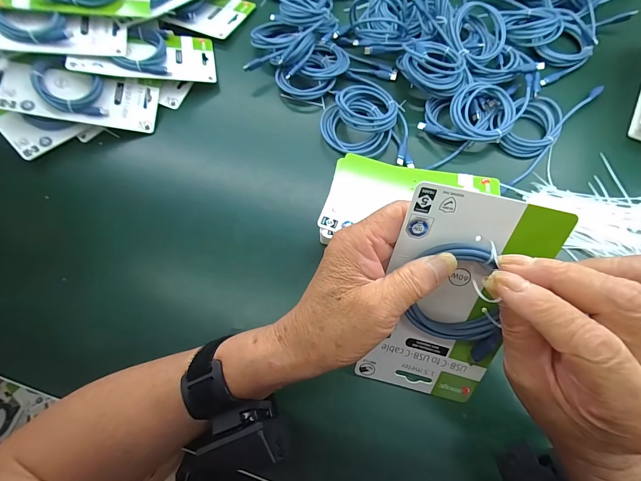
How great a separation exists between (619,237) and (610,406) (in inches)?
11.52

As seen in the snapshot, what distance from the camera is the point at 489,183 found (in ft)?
1.107

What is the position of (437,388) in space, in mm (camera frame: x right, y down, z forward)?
(101, 127, 265)

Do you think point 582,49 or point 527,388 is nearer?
point 527,388

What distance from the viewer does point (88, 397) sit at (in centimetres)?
24.2

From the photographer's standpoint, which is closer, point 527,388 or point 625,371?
point 625,371

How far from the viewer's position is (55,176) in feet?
1.378

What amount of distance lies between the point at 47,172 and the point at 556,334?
57.4cm

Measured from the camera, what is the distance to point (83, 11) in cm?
40.3

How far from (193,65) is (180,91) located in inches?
1.71

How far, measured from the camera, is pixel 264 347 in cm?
21.1

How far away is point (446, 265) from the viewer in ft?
0.645

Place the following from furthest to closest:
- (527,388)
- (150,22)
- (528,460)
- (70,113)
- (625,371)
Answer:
1. (150,22)
2. (70,113)
3. (528,460)
4. (527,388)
5. (625,371)

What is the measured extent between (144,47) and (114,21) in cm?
5.0

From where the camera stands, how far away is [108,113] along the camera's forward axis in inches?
16.30

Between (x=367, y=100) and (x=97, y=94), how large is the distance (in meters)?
0.362

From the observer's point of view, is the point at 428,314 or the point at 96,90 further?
the point at 96,90

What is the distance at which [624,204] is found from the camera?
13.76 inches

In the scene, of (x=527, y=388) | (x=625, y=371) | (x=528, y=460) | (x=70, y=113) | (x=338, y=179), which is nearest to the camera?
(x=625, y=371)

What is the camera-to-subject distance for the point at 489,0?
486 millimetres

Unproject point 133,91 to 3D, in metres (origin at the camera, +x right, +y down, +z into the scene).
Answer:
(-0.259, -0.208, 0.429)

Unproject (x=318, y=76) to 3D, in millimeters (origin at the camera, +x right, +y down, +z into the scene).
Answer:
(-3, -228, 428)

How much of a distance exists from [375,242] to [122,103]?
424 millimetres
